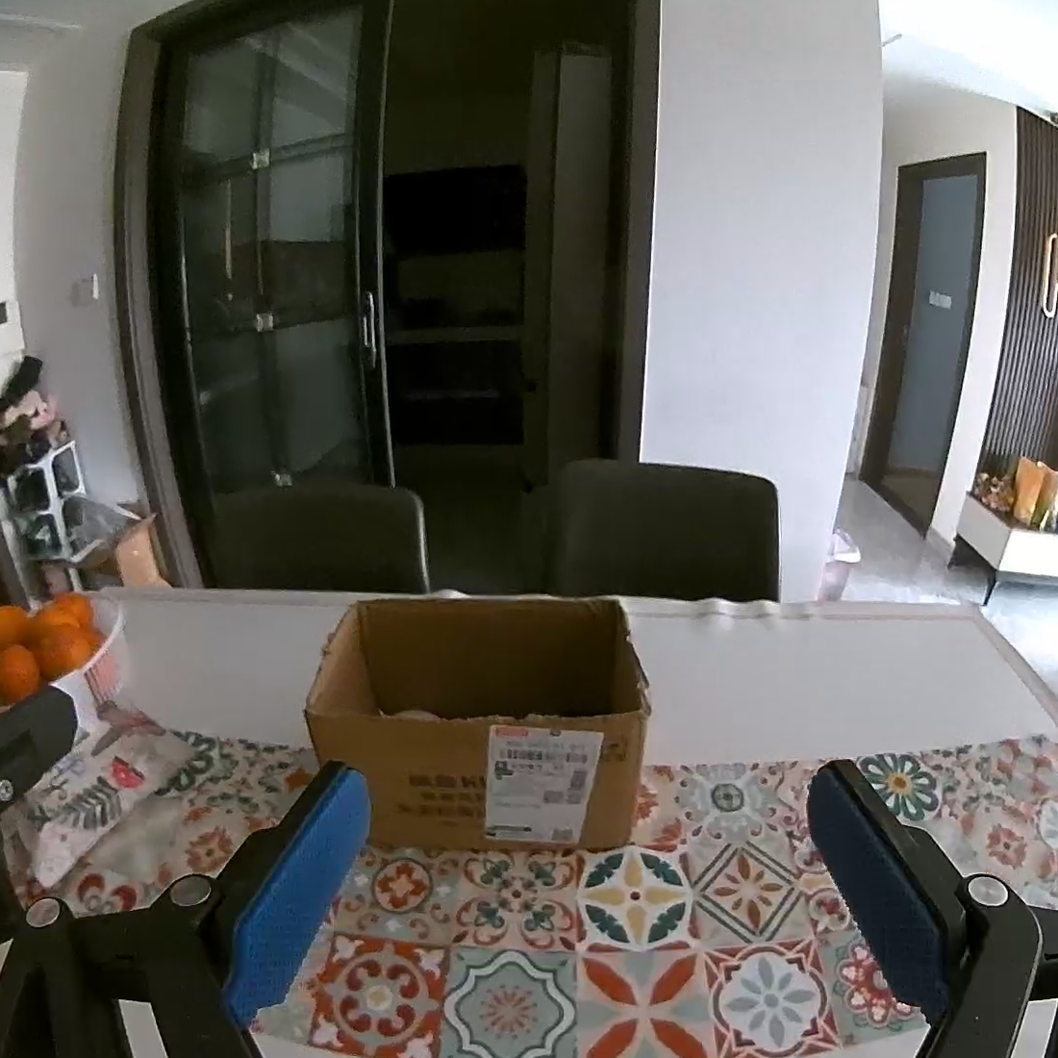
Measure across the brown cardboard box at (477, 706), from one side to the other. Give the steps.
True span ≈ 20.5 cm
Edges: (477, 599), (477, 847)
Apparent span = 847 − 599 = 248 px
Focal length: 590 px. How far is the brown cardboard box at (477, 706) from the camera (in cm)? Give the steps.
Depth = focal length × true span / apparent span = 590 × 20.5 / 248 = 48.8 cm
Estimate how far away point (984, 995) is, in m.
0.049
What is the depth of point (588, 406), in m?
1.681
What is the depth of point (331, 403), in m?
1.550
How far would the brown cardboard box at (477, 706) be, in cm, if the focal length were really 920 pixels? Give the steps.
Depth = focal length × true span / apparent span = 920 × 20.5 / 248 = 76.0 cm
